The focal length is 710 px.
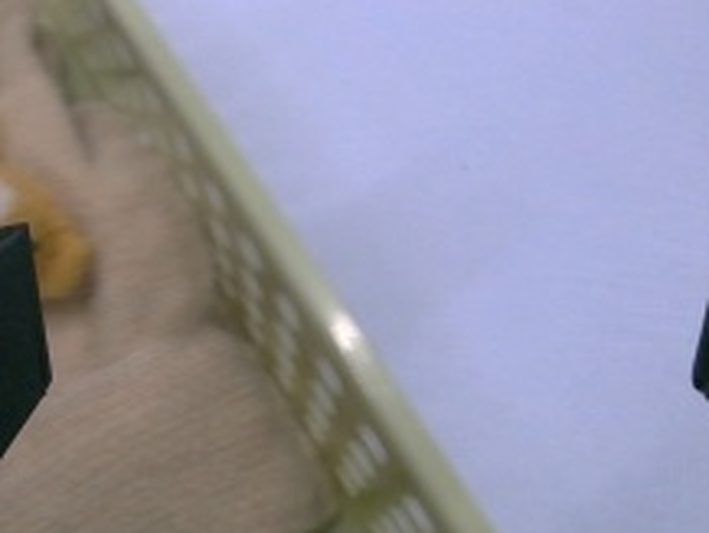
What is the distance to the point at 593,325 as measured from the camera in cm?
21.7

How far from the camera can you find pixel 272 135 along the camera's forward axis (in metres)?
0.236

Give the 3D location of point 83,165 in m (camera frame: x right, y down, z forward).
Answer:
(-0.067, -0.025, 0.171)

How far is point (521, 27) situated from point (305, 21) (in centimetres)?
7.9

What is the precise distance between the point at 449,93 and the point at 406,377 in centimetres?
10.3

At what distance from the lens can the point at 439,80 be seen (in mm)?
250

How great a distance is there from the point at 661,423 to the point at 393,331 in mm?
81

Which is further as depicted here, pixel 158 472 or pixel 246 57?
pixel 246 57

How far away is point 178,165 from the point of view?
0.164 m

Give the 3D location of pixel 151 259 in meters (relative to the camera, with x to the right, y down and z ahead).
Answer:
(-0.047, -0.001, 0.161)

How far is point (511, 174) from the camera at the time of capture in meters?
0.237

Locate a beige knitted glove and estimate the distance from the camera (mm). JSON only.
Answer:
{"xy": [161, 439], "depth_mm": 150}

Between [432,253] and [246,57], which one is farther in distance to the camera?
[246,57]

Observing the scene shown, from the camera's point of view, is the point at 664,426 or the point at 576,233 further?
the point at 576,233

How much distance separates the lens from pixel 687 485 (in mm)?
200

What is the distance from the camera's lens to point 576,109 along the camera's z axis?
0.249m

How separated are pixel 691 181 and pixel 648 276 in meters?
0.040

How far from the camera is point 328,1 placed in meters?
0.261
